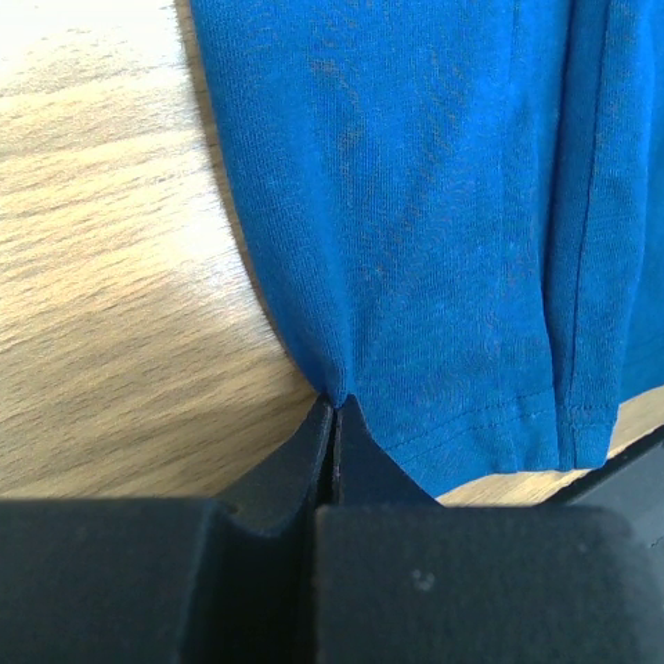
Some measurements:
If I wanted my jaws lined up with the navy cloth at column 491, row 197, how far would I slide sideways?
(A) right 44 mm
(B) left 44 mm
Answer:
A
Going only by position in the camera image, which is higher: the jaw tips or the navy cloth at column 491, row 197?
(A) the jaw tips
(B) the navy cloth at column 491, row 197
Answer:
B
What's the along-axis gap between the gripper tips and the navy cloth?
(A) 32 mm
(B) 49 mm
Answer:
B
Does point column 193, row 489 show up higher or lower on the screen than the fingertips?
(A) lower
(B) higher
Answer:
A
